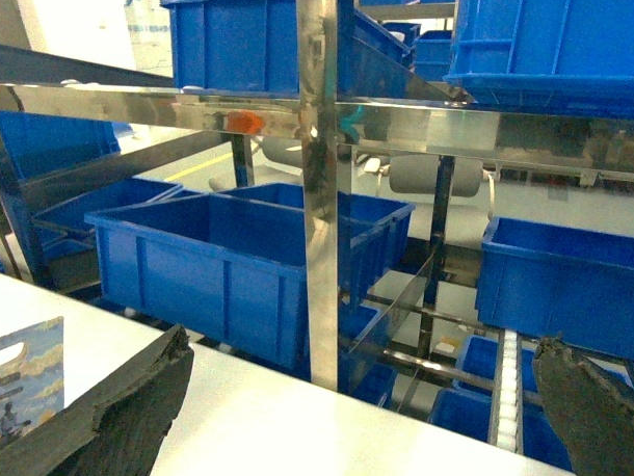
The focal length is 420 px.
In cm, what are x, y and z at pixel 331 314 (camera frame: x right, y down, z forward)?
(1.6, 8.4, 45.4)

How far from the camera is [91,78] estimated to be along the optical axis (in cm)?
83.3

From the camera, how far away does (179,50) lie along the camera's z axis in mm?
771

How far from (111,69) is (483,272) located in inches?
34.21

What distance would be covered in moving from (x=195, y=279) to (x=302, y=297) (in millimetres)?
192

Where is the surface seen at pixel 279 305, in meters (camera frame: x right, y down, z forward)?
(-0.054, 0.095, 0.591)

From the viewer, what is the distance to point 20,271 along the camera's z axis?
796 mm

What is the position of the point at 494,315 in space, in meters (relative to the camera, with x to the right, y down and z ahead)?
(0.344, 0.150, 0.794)

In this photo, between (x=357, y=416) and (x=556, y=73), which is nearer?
(x=556, y=73)

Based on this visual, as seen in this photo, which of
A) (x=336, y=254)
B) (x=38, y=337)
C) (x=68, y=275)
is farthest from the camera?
(x=68, y=275)

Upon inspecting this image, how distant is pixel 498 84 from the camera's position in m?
0.289

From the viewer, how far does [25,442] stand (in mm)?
64

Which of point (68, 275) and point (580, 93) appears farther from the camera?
point (68, 275)

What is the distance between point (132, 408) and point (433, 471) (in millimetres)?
432

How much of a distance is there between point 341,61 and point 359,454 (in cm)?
39.1

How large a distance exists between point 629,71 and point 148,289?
703 mm

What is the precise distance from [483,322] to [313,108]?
0.622 m

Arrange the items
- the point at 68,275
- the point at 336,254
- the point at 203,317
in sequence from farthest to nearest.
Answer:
the point at 68,275, the point at 203,317, the point at 336,254

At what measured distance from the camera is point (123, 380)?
0.077 meters

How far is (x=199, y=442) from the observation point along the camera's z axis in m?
0.456

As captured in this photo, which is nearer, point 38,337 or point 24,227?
point 38,337

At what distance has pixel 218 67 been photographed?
2.432 ft

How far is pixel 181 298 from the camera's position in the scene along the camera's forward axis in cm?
68.8
